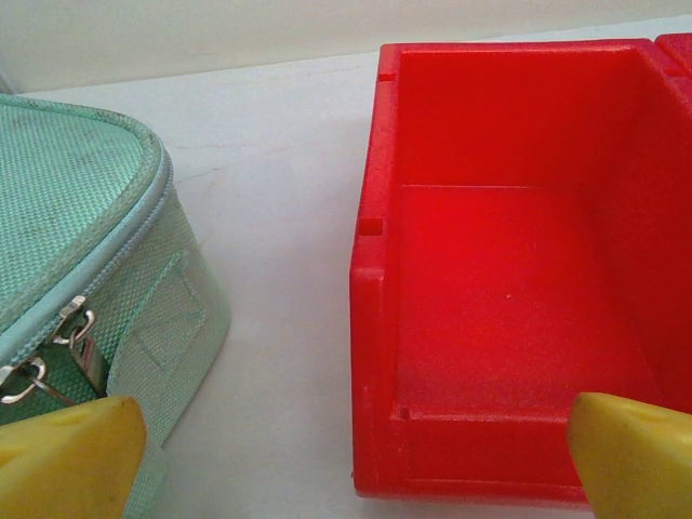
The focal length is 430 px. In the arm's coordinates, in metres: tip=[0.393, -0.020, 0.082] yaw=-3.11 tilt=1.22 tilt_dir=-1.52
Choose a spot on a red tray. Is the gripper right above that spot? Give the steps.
Red tray: at (368, 324)
Going straight down, the gripper lands at: (360, 466)
Error right in the picture ≈ 0.004 m
Error up in the picture ≈ 0.025 m
Picture right, in the arm's axes = (cos(yaw), sin(yaw)) = (cos(-3.11), sin(-3.11)) = (-1.000, -0.032)
Picture up, in the arm's axes = (-sin(yaw), cos(yaw)) = (0.032, -1.000)
Move = error right × picture right + error up × picture up = 0.004 × (-1.000, -0.032) + 0.025 × (0.032, -1.000) = (-0.003, -0.025) m
New position = tip + move = (0.393, -0.020) + (-0.003, -0.025) = (0.390, -0.045) m
Length of the move = √((-0.003)² + (-0.025)²) = 0.025 m
Lined up (within 0.02 m)? 0.025 ≥ 0.02, so no
